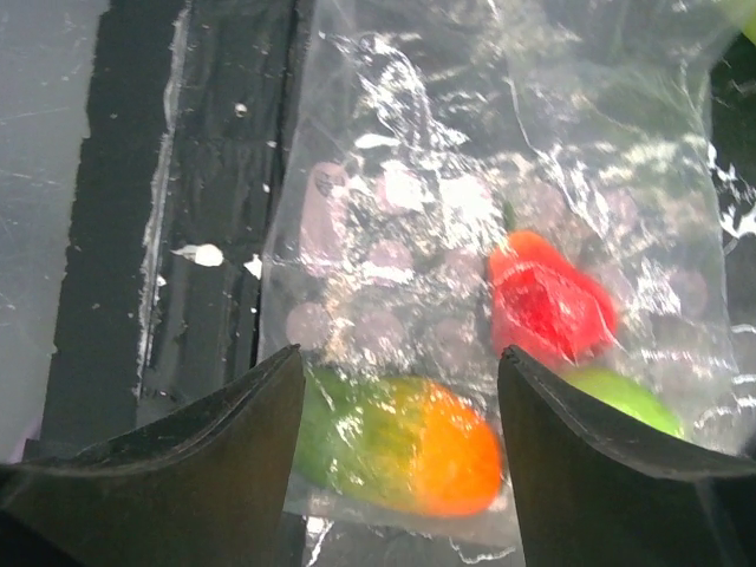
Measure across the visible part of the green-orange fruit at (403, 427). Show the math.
Physical size ≈ 5.9 cm
Endpoints: (393, 508), (410, 376)
Size in pixels = √((410 - 393)² + (508 - 376)²) = 133 px
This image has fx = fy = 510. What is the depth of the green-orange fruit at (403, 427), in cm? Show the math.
Distance = focal length × physical size / size in pixels = 510 × 5.9 / 133 = 22.6 cm
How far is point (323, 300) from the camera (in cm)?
29.2
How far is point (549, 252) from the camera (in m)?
0.252
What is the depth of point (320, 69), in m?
0.306
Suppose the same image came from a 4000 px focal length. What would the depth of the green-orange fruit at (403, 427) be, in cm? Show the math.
Distance = focal length × physical size / size in pixels = 4000 × 5.9 / 133 = 177.4 cm
